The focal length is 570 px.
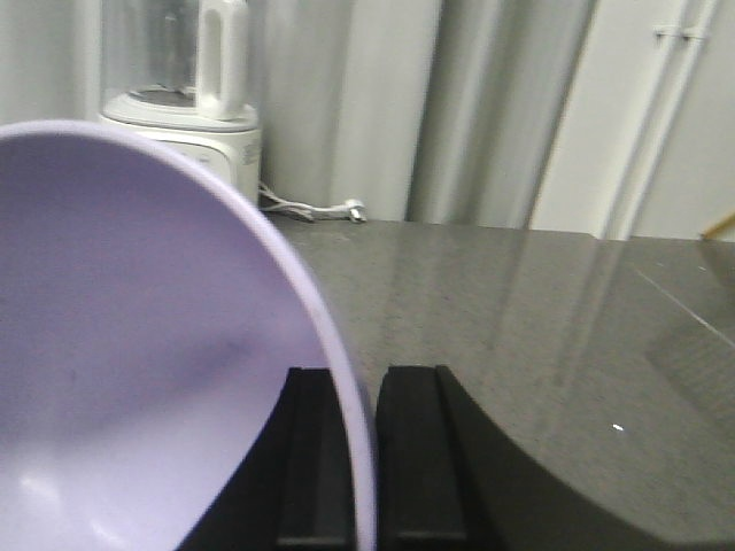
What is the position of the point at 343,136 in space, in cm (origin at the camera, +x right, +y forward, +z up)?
(-3.7, 91.4, 19.6)

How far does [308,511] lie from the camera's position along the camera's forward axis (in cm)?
7.5

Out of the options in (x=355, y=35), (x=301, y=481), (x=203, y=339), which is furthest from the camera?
(x=355, y=35)

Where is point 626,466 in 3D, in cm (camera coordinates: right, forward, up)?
(23.0, 50.9, -18.5)

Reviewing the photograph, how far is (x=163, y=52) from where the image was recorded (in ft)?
2.35

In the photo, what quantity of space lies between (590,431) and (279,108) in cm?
61.5

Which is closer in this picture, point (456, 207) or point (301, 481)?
point (301, 481)

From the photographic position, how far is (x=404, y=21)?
0.84 meters

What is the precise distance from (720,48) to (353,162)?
61.3cm

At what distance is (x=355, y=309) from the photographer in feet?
2.25

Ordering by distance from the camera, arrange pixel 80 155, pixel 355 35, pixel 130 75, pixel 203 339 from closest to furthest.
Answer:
pixel 80 155 → pixel 203 339 → pixel 130 75 → pixel 355 35

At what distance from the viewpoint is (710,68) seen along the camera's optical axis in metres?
0.93

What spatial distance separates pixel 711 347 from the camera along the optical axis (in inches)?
28.44

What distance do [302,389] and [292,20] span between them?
2.655 feet

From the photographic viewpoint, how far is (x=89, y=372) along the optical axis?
16.2 centimetres

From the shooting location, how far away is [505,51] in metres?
0.90

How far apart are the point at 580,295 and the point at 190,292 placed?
74.6 centimetres

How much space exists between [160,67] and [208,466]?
2.315ft

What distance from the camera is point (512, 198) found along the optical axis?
3.287ft

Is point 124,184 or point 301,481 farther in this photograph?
point 124,184

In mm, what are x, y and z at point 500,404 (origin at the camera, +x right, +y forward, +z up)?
(131, 562, -145)

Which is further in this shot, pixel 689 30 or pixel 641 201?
pixel 641 201

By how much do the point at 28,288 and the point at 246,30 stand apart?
602 millimetres
